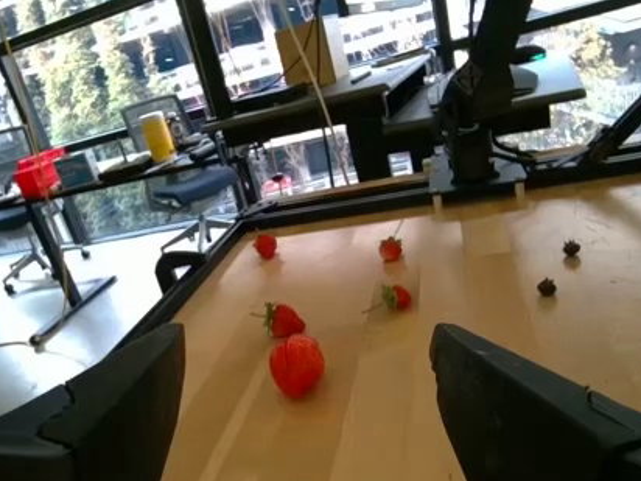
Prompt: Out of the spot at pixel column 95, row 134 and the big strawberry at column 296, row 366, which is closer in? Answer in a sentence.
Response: It's the big strawberry at column 296, row 366.

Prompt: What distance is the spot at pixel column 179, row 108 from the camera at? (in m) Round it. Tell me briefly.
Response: Roughly 2.4 m.

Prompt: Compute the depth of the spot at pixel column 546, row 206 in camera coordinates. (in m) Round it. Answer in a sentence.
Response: Its depth is about 0.7 m.

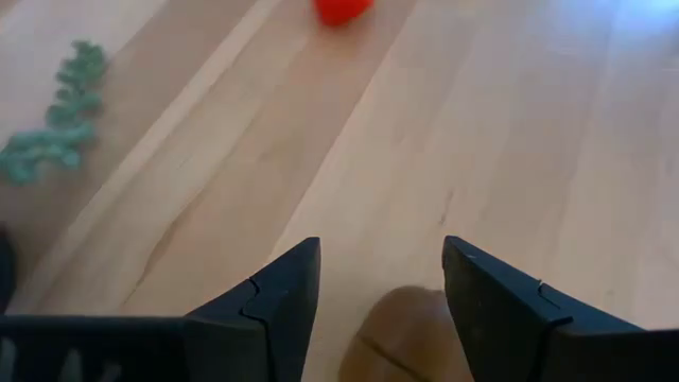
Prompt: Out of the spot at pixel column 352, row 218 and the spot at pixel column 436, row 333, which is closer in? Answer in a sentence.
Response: It's the spot at pixel column 436, row 333.

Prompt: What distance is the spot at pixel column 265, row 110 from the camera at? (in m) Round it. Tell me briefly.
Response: Roughly 0.2 m.

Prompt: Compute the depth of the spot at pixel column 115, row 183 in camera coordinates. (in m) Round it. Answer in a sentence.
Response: Its depth is about 0.2 m.

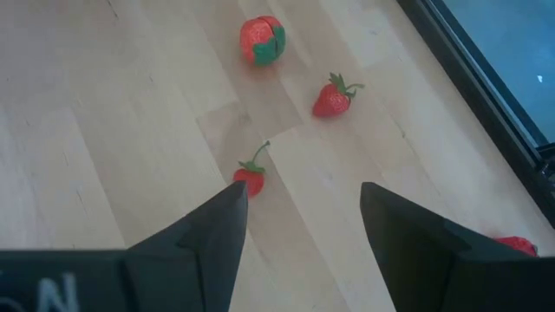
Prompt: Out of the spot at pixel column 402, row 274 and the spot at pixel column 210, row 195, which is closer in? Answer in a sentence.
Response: It's the spot at pixel column 402, row 274.

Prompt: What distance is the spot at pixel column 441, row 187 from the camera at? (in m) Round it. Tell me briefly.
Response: Roughly 0.3 m.

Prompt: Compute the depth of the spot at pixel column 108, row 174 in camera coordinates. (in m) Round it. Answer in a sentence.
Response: Its depth is about 0.2 m.

